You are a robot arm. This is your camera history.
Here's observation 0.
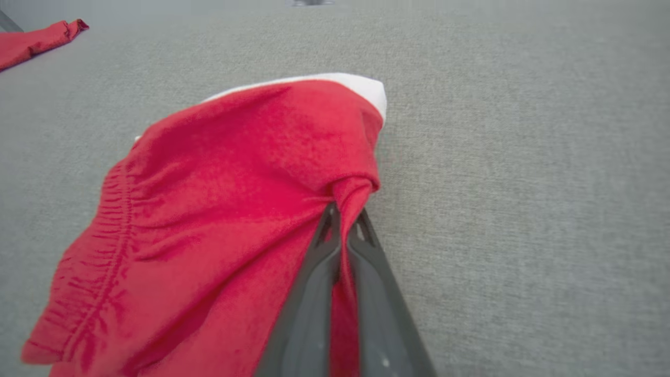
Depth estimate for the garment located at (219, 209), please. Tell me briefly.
About 13.2 centimetres.

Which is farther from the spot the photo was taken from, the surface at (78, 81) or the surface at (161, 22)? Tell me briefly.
The farther one is the surface at (161, 22).

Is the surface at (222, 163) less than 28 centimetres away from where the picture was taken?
Yes.

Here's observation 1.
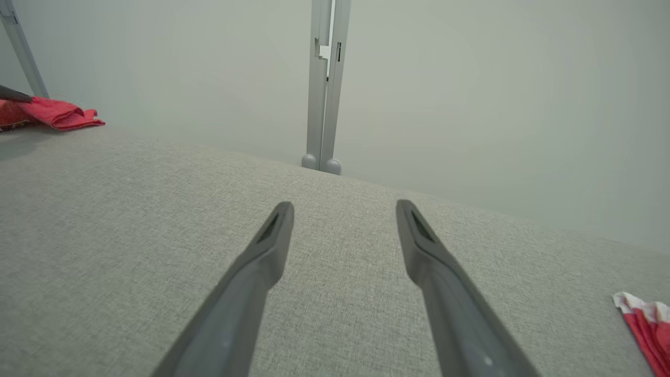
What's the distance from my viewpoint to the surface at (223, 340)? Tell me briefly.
Roughly 5.7 centimetres from the viewpoint.

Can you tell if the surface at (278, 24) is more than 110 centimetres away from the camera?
No.

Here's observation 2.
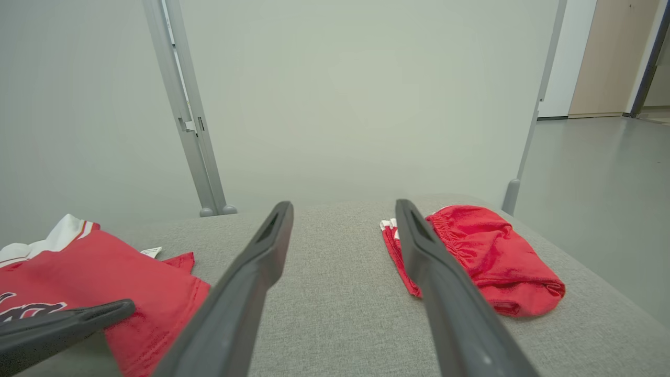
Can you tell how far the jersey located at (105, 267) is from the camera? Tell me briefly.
Somewhere near 26.6 centimetres.

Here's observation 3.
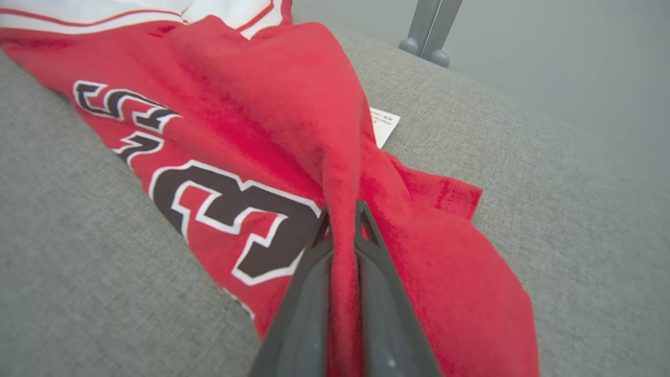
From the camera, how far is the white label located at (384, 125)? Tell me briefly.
Roughly 16.5 centimetres.

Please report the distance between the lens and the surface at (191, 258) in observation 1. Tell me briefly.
Maybe 19.3 centimetres.

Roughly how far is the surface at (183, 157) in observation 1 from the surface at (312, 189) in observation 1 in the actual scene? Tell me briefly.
Just about 18.0 centimetres.

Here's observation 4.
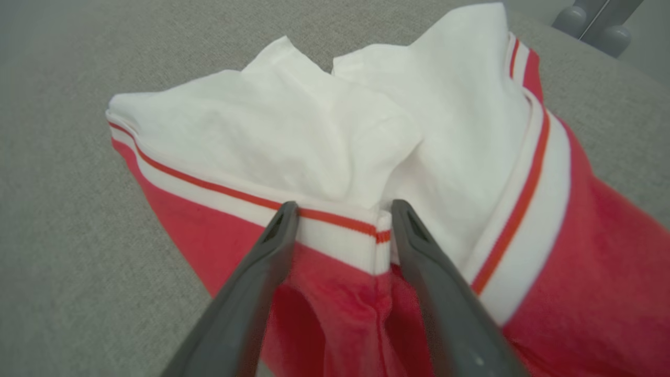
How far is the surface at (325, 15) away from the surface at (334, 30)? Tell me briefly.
About 2.2 centimetres, straight-line.

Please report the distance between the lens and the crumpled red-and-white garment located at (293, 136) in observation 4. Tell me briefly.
12.6 centimetres from the camera.

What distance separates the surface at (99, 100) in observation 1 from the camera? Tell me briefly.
79.2 centimetres from the camera.

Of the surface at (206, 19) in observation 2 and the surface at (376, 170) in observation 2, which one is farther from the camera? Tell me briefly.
The surface at (376, 170) in observation 2, I'd say.

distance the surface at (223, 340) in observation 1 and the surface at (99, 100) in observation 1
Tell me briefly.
Somewhere around 107.7 centimetres.

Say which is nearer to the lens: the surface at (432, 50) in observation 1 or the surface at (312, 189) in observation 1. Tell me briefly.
The surface at (312, 189) in observation 1 is closer.

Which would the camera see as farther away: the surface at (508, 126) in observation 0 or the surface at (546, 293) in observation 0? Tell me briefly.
The surface at (508, 126) in observation 0 is more distant.

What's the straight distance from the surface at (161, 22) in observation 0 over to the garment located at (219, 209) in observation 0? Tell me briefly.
Approximately 33.4 centimetres.

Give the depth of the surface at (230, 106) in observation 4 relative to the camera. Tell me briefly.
Roughly 13.3 centimetres.

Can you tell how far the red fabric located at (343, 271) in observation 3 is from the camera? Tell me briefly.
7.4 centimetres from the camera.

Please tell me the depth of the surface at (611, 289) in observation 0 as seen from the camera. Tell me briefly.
About 11.2 centimetres from the camera.

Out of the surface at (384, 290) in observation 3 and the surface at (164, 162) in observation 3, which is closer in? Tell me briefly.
That's the surface at (384, 290) in observation 3.

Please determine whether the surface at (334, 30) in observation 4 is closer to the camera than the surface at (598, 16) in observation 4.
Yes.

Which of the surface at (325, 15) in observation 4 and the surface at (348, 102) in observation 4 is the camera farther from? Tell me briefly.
It would be the surface at (325, 15) in observation 4.

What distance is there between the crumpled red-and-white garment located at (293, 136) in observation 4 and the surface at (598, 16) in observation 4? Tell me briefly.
Roughly 50.6 centimetres in a straight line.

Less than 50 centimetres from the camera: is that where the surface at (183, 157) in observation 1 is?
Yes.

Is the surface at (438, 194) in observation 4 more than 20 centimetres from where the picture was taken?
No.

